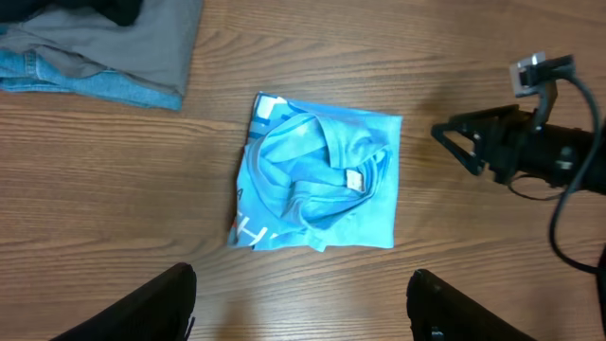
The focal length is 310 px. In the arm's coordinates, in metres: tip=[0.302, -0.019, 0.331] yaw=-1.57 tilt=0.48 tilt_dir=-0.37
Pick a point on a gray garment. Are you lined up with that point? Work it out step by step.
Gray garment: pixel (87, 46)
Where the gripper would land: (260, 195)
Error right in the image ≈ -0.186 m
Error up in the image ≈ 0.161 m
Image right, in the arm's axes = (cos(yaw), sin(yaw)) = (cos(-1.57), sin(-1.57)) = (0.001, -1.000)
Image up, in the arm's axes = (-sin(yaw), cos(yaw)) = (1.000, 0.001)
Move = error right × image right + error up × image up = -0.186 × (0.001, -1.000) + 0.161 × (1.000, 0.001) = (0.161, 0.186) m
Goal = tip + move = (0.302, -0.019) + (0.161, 0.186) = (0.463, 0.167) m
Length of the move = √(0.161² + 0.186²) = 0.246 m
Lined up (within 0.02 m)? 0.246 ≥ 0.02, so no
